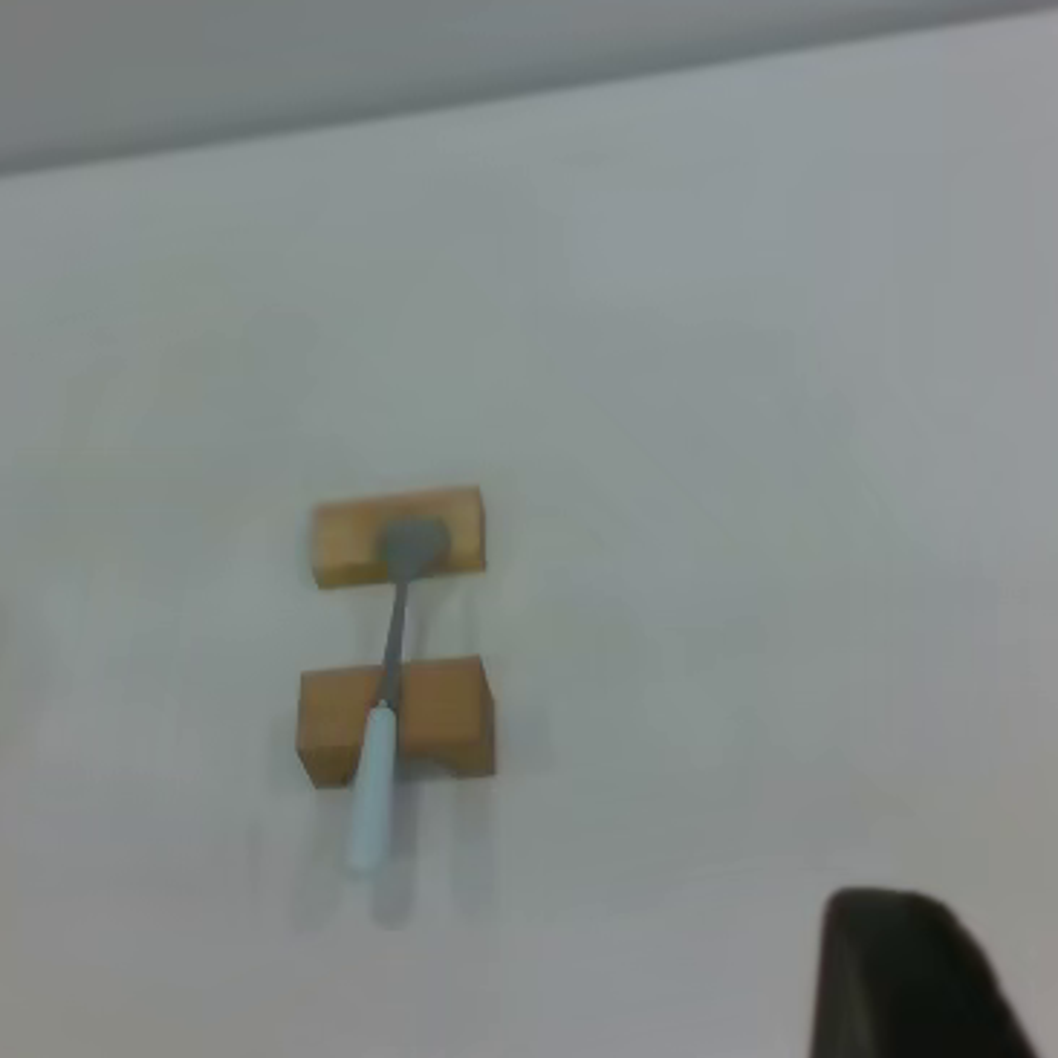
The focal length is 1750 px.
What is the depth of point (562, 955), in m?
0.543
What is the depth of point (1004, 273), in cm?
67.5
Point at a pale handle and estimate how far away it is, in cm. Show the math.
Pixel: (371, 816)
Opposite edges: (365, 872), (379, 707)
Span in the image = sqrt((379 - 365)^2 + (872 - 707)^2) = 166 px
True span: about 5.4 cm
Depth = focal length * true span / span in the image = 1750 * 5.4 / 166 = 56.9 cm
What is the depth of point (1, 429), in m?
0.716
